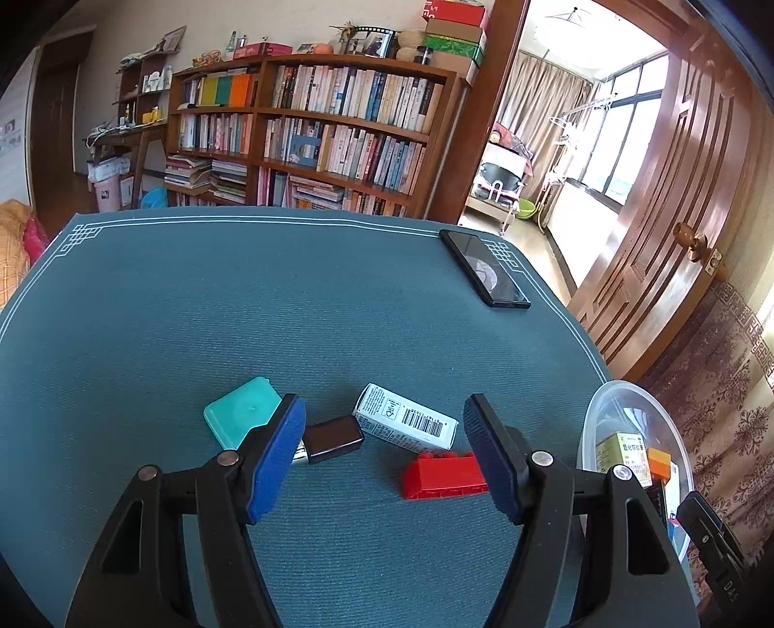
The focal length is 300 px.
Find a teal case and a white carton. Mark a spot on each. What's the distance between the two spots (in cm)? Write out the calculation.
Teal case: at (240, 415), depth ≈ 15.7 cm
White carton: at (406, 425), depth ≈ 17.2 cm
Gap across the image ≈ 10.0 cm
Depth gap = 17.2 - 15.7 = 1.5 cm
Straight-line distance = √(gap across the image² + depth gap²) = √(10.0² + 1.5²) = 10.1 cm
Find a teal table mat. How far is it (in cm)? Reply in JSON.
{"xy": [241, 300], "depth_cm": 24.4}
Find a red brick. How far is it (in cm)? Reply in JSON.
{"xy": [443, 475], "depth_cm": 14.8}
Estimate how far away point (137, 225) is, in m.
0.287
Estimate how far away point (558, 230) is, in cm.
343.8
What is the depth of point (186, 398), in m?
0.165
